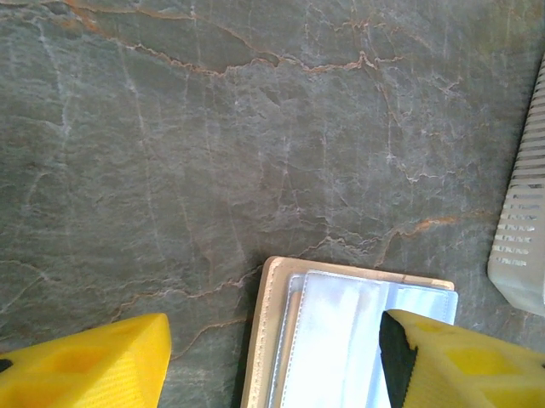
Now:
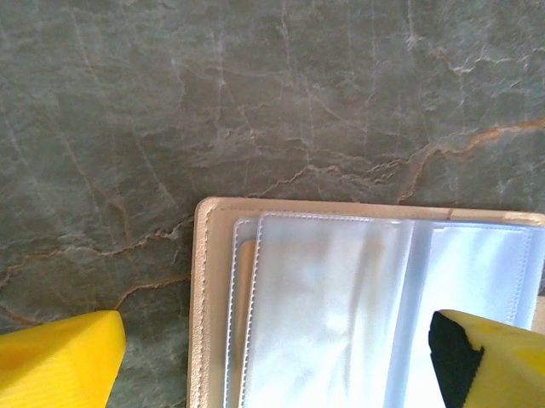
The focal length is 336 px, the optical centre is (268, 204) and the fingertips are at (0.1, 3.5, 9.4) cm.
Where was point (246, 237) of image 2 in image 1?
[296, 288]
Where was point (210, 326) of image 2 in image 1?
[263, 360]
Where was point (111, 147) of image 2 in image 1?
[212, 211]
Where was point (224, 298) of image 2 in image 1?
[275, 337]
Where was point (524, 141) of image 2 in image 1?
[441, 230]
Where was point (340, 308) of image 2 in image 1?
[343, 346]
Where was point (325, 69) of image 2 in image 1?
[343, 170]
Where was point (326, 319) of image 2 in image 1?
[336, 355]
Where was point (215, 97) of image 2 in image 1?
[280, 181]
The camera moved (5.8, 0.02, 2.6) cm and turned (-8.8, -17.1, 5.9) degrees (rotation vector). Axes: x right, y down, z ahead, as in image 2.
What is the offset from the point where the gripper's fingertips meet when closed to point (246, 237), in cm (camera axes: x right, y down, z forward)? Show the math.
Same point in image 1: (296, 288)
Lens distortion: small
Corrected for the turn = (296, 288) rotated by (8.8, 17.1, -5.9) degrees = (407, 230)
Disparity in x = 407 - 246 = 161 px
Pixels from centre = 407 - 268 = 139 px
Depth = (focal length * move right - pixels from centre * move ahead) / disparity = (336 * 5.8 - 139 * 2.6) / 161 = (1948.8 - 361.4) / 161 = 1587.4 / 161 = 9.9 cm
Right of the camera = (x - centre x) * depth / focal length = (246 - 268) * 9.9 / 336 = -0.6 cm
Down from the camera = (y - centre y) * depth / focal length = (237 - 204) * 9.9 / 336 = 1.0 cm
Offset = (right, down, depth) - fingertips = (-0.6, 1.0, 9.9) - (0.1, 3.5, 9.4) = (-0.7, -2.5, 0.5) cm
Between the fingers? no
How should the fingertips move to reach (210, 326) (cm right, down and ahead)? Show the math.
Same point in image 1: (263, 360)
Lens distortion: small
Corrected for the turn = (263, 360) rotated by (8.8, 17.1, -5.9) degrees = (377, 301)
Disparity in x = 377 - 210 = 167 px
Pixels from centre = 377 - 268 = 109 px
Depth = (focal length * move right - pixels from centre * move ahead) / disparity = (336 * 5.8 - 109 * 2.6) / 167 = (1948.8 - 283.4) / 167 = 1665.4 / 167 = 10.0 cm
Right of the camera = (x - centre x) * depth / focal length = (210 - 268) * 10.0 / 336 = -1.7 cm
Down from the camera = (y - centre y) * depth / focal length = (326 - 204) * 10.0 / 336 = 3.6 cm
Offset = (right, down, depth) - fingertips = (-1.7, 3.6, 10.0) - (0.1, 3.5, 9.4) = (-1.8, 0.1, 0.6) cm
Between the fingers? yes
